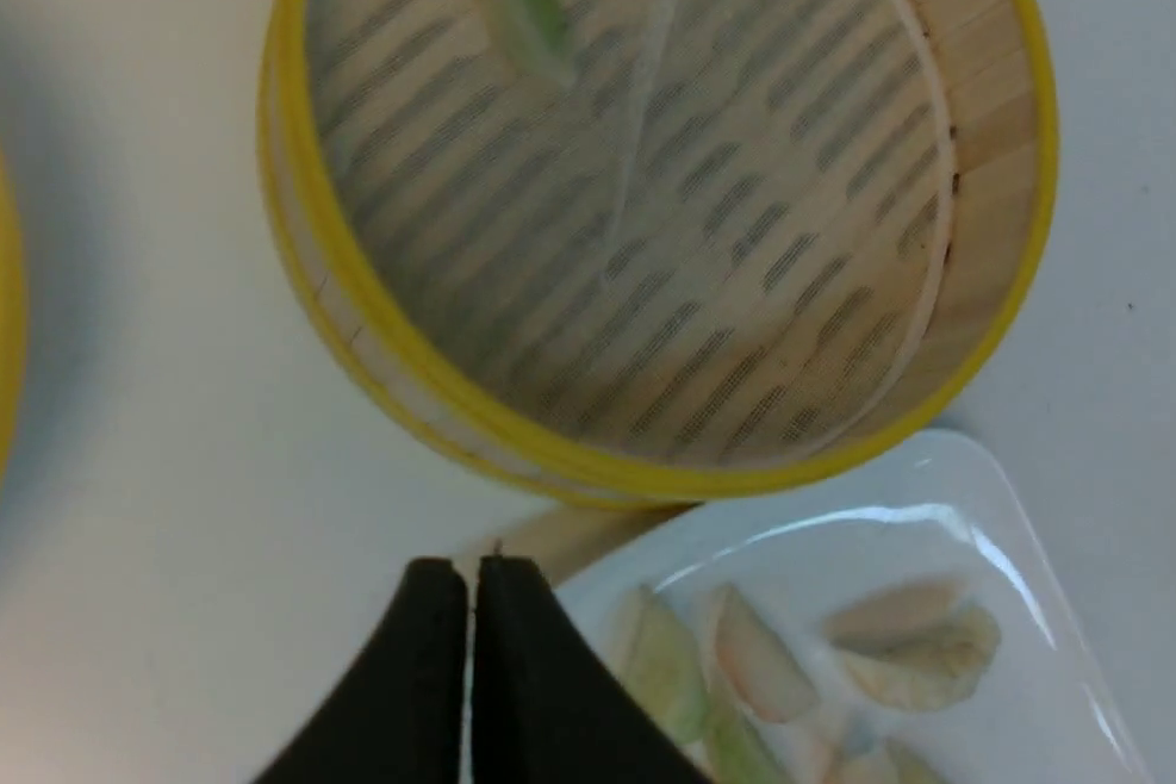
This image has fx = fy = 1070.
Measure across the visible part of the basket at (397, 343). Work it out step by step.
Real size ≈ 25.8 cm
Opposite edges: (272, 217), (1051, 217)
Size in pixels = 1051 - 272 = 779 px
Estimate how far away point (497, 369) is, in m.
0.338
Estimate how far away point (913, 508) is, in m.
0.386
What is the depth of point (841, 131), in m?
0.386
